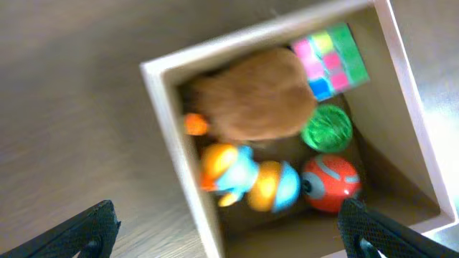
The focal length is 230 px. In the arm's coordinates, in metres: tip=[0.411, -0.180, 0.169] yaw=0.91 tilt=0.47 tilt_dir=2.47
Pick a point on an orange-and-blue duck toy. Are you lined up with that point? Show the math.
Orange-and-blue duck toy: pixel (234, 176)
Where the gripper would land: (228, 167)
Gap right in the picture ≈ 0.005 m
Gap up in the picture ≈ -0.009 m
Picture right, in the arm's axes = (cos(yaw), sin(yaw)) = (cos(0.91), sin(0.91)) = (0.614, 0.790)
Picture up, in the arm's axes = (-sin(yaw), cos(yaw)) = (-0.790, 0.614)
Move = gap right × picture right + gap up × picture up = 0.005 × (0.614, 0.790) + (-0.009) × (-0.790, 0.614) = (0.010, -0.002) m
Target = tip + move = (0.411, -0.180) + (0.010, -0.002) = (0.421, -0.182) m
Length of the move = √(0.010² + (-0.002)²) = 0.010 m
Lined up (within 0.02 m)? 0.010 < 0.02, so yes
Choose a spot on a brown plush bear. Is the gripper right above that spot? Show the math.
Brown plush bear: pixel (255, 101)
Where the gripper would land: (228, 167)
Gap right in the picture ≈ 0.022 m
Gap up in the picture ≈ 0.059 m
Picture right, in the arm's axes = (cos(yaw), sin(yaw)) = (cos(0.91), sin(0.91)) = (0.614, 0.790)
Picture up, in the arm's axes = (-sin(yaw), cos(yaw)) = (-0.790, 0.614)
Move = gap right × picture right + gap up × picture up = 0.022 × (0.614, 0.790) + 0.059 × (-0.790, 0.614) = (-0.033, 0.054) m
Target = tip + move = (0.411, -0.180) + (-0.033, 0.054) = (0.378, -0.126) m
Length of the move = √((-0.033)² + 0.054²) = 0.063 m
Lined up (within 0.02 m)? 0.063 ≥ 0.02, so no
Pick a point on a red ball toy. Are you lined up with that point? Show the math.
Red ball toy: pixel (330, 179)
Where the gripper would land: (228, 167)
Gap right in the picture ≈ 0.102 m
Gap up in the picture ≈ -0.013 m
Picture right, in the arm's axes = (cos(yaw), sin(yaw)) = (cos(0.91), sin(0.91)) = (0.614, 0.790)
Picture up, in the arm's axes = (-sin(yaw), cos(yaw)) = (-0.790, 0.614)
Move = gap right × picture right + gap up × picture up = 0.102 × (0.614, 0.790) + (-0.013) × (-0.790, 0.614) = (0.073, 0.073) m
Target = tip + move = (0.411, -0.180) + (0.073, 0.073) = (0.484, -0.107) m
Length of the move = √(0.073² + 0.073²) = 0.103 m
Lined up (within 0.02 m)? 0.103 ≥ 0.02, so no
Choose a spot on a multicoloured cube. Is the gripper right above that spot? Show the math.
Multicoloured cube: pixel (325, 50)
Where the gripper would land: (228, 167)
Gap right in the picture ≈ 0.089 m
Gap up in the picture ≈ 0.111 m
Picture right, in the arm's axes = (cos(yaw), sin(yaw)) = (cos(0.91), sin(0.91)) = (0.614, 0.790)
Picture up, in the arm's axes = (-sin(yaw), cos(yaw)) = (-0.790, 0.614)
Move = gap right × picture right + gap up × picture up = 0.089 × (0.614, 0.790) + 0.111 × (-0.790, 0.614) = (-0.033, 0.138) m
Target = tip + move = (0.411, -0.180) + (-0.033, 0.138) = (0.378, -0.042) m
Length of the move = √((-0.033)² + 0.138²) = 0.142 m
Lined up (within 0.02 m)? 0.142 ≥ 0.02, so no
